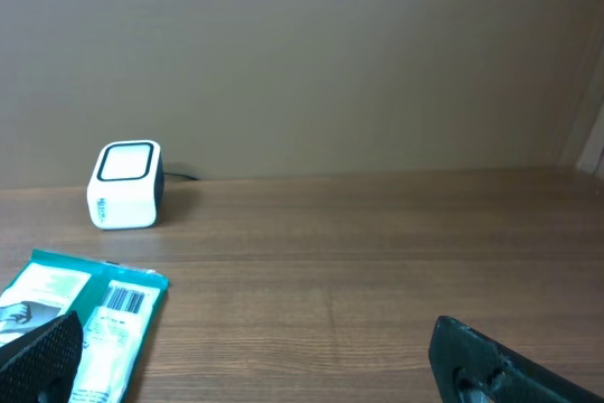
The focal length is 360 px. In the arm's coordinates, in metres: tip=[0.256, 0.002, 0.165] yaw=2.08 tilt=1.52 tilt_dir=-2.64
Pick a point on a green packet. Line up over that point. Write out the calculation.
Green packet: at (64, 283)
Going straight down, the gripper lands: below the picture
Gap right in the picture ≈ -0.193 m
Gap up in the picture ≈ 0.206 m
Picture right, in the arm's axes = (cos(yaw), sin(yaw)) = (cos(2.08), sin(2.08)) = (-0.487, 0.873)
Picture up, in the arm's axes = (-sin(yaw), cos(yaw)) = (-0.873, -0.487)
Move = gap right × picture right + gap up × picture up = -0.193 × (-0.487, 0.873) + 0.206 × (-0.873, -0.487) = (-0.086, -0.269) m
New position = tip + move = (0.256, 0.002) + (-0.086, -0.269) = (0.170, -0.267) m
Distance to move = √((-0.086)² + (-0.269)²) = 0.282 m
Lined up before moving (within 0.02 m)? 0.282 ≥ 0.02, so no
